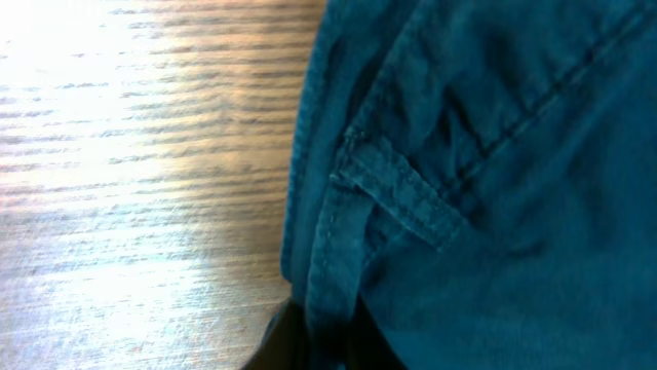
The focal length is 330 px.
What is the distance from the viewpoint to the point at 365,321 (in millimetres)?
72

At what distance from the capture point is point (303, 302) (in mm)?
81

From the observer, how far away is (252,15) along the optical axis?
0.324 ft

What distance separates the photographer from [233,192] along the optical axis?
11.1 centimetres

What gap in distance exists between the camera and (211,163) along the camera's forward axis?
0.354 feet

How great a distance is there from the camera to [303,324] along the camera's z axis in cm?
7.2

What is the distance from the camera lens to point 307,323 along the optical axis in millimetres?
77

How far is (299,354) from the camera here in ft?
0.206
